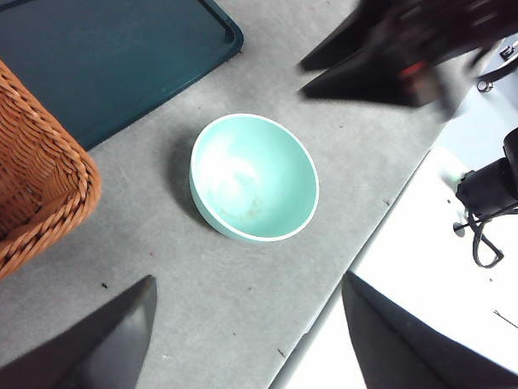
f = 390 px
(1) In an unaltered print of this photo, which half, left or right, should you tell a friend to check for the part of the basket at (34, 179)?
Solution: left
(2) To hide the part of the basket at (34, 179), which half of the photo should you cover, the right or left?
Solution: left
